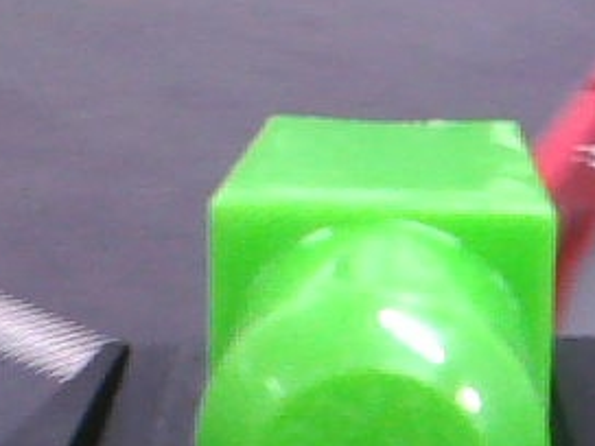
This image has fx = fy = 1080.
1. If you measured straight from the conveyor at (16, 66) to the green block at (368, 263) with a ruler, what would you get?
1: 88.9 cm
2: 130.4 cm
1
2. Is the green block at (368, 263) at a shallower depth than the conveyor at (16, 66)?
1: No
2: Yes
2
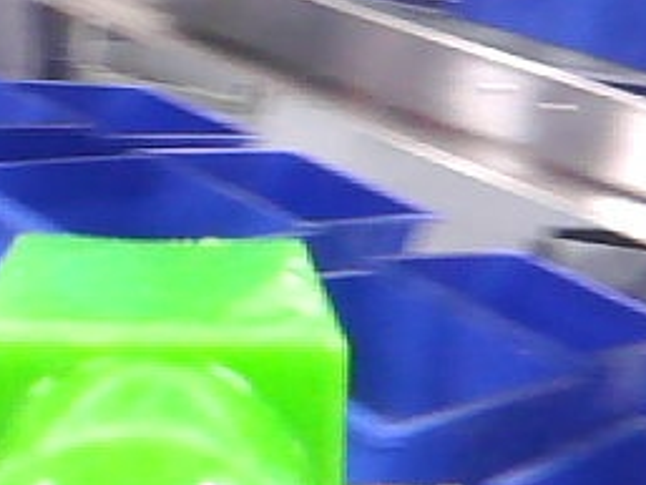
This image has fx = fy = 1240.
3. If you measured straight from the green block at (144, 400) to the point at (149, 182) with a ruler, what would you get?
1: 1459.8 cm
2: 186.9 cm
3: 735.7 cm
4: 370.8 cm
2
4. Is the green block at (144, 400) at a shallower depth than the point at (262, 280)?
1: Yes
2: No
1
